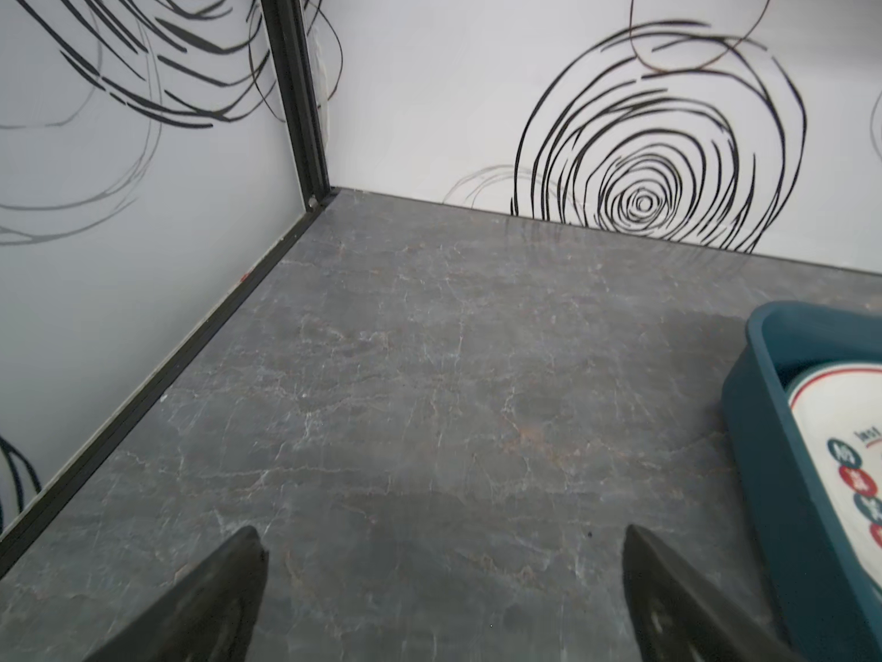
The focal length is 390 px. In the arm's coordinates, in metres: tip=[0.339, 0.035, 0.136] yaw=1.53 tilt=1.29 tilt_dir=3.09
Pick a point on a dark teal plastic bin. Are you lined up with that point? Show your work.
Dark teal plastic bin: at (799, 335)
Spot straight below the gripper: (430, 656)
Gap right in the picture: about 0.256 m
Gap up in the picture: about 0.157 m
Picture right, in the arm's axes = (cos(yaw), sin(yaw)) = (cos(1.53), sin(1.53)) = (0.041, 0.999)
Picture up, in the arm's axes = (-sin(yaw), cos(yaw)) = (-0.999, 0.041)
Move = gap right * picture right + gap up * picture up = 0.256 * (0.041, 0.999) + 0.157 * (-0.999, 0.041) = (-0.146, 0.262) m
Target = tip + move = (0.339, 0.035) + (-0.146, 0.262) = (0.193, 0.297) m
Length of the move = sqrt((-0.146)^2 + 0.262^2) = 0.300 m
Lined up (within 0.02 m)? 0.300 >= 0.02, so no
